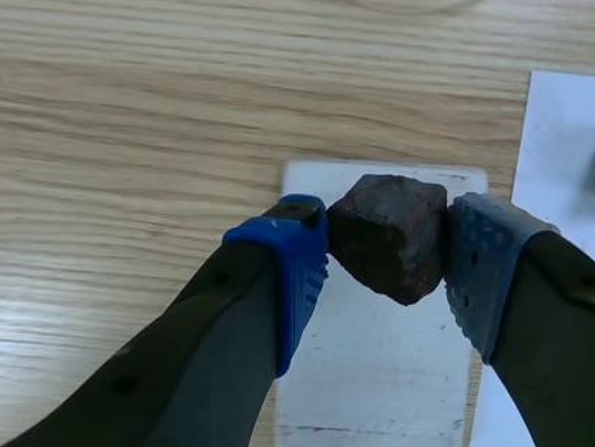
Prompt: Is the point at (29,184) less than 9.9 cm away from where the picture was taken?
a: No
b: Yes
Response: a

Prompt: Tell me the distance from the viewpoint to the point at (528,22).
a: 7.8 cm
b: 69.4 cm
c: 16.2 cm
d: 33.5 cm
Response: c

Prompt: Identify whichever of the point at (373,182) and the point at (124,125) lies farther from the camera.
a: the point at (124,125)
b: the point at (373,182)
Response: a

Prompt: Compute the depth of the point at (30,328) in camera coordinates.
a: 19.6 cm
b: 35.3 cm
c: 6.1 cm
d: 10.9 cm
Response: a

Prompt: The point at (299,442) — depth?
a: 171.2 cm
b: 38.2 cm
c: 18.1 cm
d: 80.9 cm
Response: c

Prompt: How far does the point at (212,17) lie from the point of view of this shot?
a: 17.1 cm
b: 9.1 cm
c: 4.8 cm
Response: a

